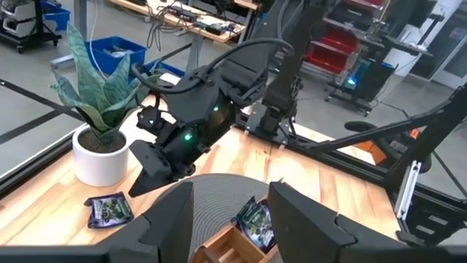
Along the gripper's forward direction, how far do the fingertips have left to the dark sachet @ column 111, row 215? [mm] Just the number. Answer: 270
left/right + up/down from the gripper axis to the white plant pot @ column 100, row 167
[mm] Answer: 191 to the left and 123 down
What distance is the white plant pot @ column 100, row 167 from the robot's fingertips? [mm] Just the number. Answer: 380
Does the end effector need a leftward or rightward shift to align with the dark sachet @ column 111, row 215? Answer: left
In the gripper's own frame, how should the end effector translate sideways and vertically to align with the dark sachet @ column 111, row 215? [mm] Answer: 170 to the left and 192 down
